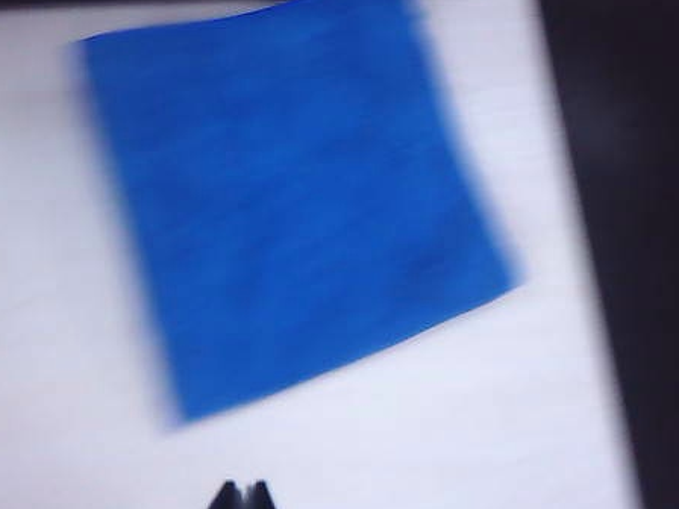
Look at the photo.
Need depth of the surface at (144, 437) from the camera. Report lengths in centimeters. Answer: Roughly 27.6 cm.
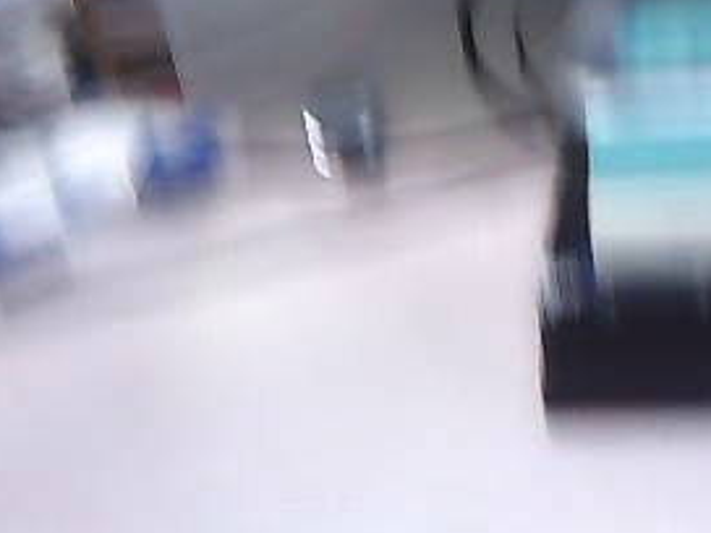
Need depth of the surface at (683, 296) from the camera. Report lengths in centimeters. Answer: Roughly 40.2 cm.
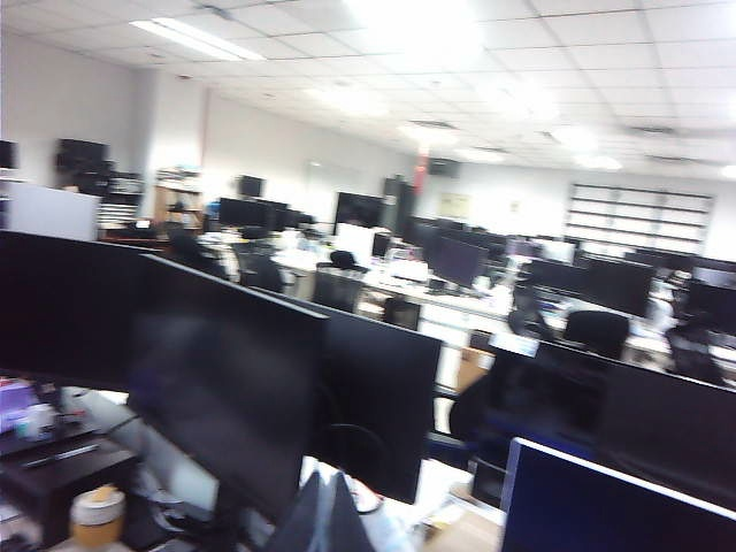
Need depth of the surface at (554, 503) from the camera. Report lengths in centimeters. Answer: Roughly 57.8 cm.
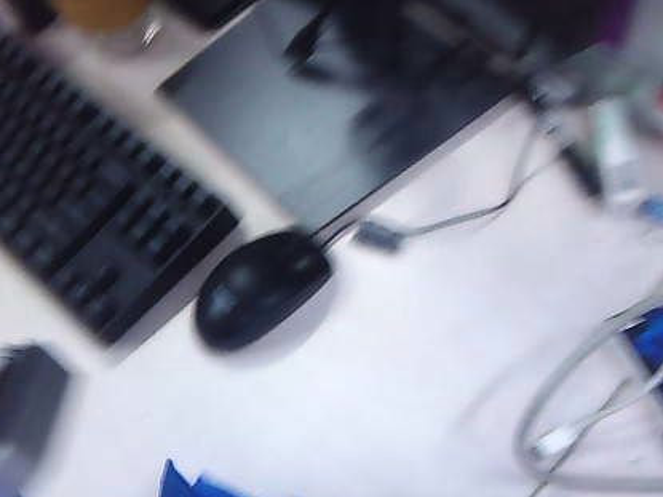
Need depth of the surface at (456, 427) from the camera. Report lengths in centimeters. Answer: Roughly 47.8 cm.
